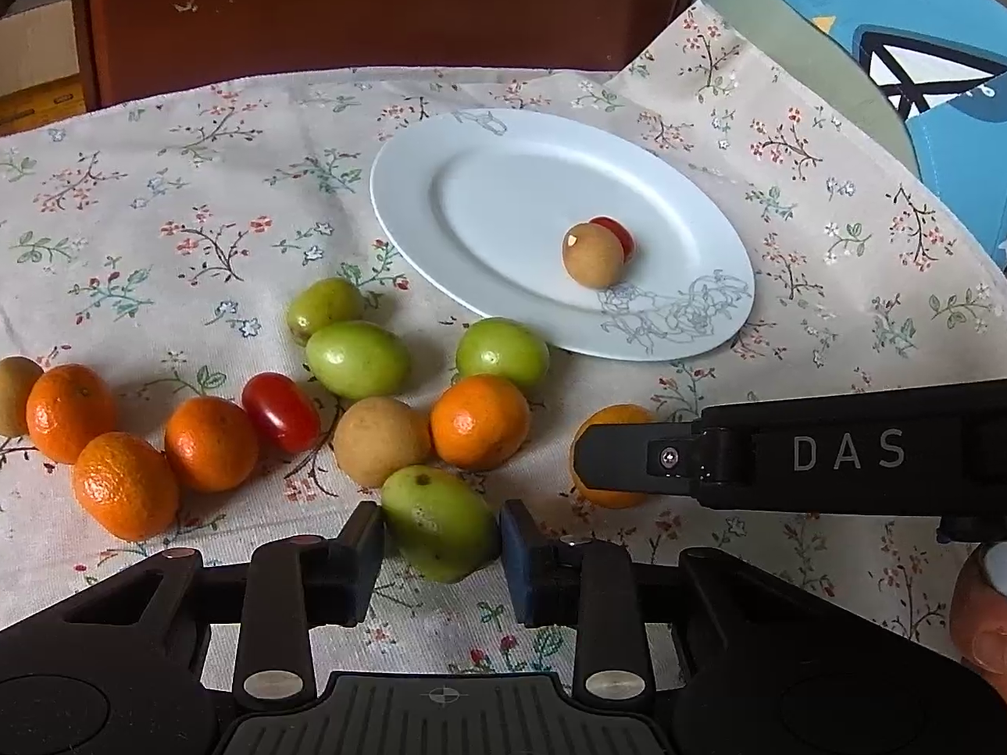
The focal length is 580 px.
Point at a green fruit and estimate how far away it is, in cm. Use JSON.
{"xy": [440, 521], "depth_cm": 14.1}
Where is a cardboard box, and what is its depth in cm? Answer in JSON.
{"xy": [15, 53], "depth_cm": 32.2}
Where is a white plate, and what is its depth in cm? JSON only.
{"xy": [483, 204], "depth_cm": 28.7}
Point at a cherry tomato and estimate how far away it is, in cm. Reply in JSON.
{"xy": [280, 411], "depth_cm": 17.9}
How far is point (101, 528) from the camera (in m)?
0.157
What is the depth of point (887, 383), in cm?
26.5
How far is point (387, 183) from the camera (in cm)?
26.9
